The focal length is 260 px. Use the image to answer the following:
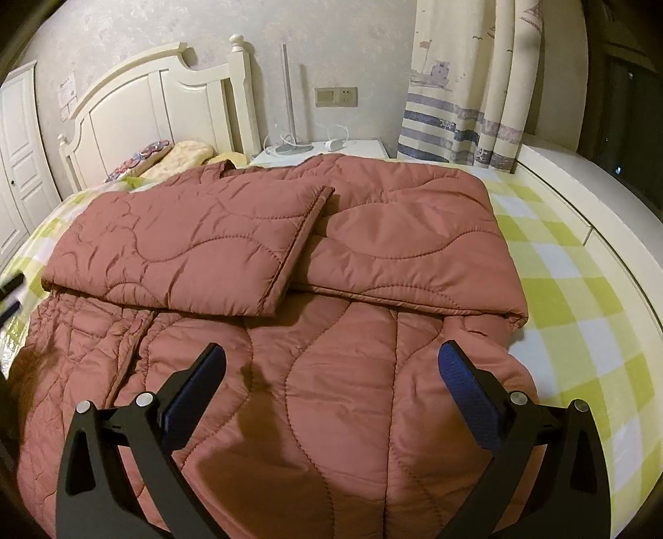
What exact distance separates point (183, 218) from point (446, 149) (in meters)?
0.789

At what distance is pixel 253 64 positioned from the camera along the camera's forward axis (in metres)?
0.773

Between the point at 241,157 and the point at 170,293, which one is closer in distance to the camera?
the point at 170,293

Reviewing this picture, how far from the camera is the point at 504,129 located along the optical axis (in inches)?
14.03

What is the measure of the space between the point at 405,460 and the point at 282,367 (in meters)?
0.076

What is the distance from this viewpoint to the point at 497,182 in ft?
1.204

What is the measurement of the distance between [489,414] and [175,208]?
0.238m

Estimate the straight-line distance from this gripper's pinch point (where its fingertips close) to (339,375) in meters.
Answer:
0.016

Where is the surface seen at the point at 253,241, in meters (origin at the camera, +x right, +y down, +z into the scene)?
(-0.050, -0.022, 0.158)

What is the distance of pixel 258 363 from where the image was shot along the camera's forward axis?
127 mm

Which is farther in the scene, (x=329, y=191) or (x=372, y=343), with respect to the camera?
(x=329, y=191)

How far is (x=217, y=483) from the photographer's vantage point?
0.079 metres

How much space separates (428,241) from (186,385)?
15.5 cm

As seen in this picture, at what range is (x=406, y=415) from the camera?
0.337 ft

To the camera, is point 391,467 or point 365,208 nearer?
point 391,467

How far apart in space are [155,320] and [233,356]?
0.077 metres

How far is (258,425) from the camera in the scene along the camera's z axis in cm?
10.3

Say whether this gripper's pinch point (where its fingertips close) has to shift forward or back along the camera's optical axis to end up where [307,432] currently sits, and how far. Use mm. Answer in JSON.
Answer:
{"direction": "back", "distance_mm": 28}

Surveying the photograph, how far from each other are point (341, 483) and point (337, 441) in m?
0.021

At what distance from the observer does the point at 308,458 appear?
93 mm

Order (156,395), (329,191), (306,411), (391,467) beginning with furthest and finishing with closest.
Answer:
(329,191) > (306,411) > (391,467) > (156,395)

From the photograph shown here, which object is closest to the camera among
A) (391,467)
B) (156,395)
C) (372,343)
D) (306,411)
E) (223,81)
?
(156,395)

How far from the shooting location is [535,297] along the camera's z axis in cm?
18.9

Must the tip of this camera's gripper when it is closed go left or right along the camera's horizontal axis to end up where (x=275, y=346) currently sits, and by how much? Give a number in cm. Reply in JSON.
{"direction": "left", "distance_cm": 3.2}

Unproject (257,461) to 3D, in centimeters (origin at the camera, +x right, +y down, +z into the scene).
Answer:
(-3.4, 8.3, 9.0)

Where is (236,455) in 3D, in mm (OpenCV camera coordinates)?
(-44, 82, 91)

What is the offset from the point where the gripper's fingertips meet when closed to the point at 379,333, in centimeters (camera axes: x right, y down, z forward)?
(2.5, -0.5, 0.7)
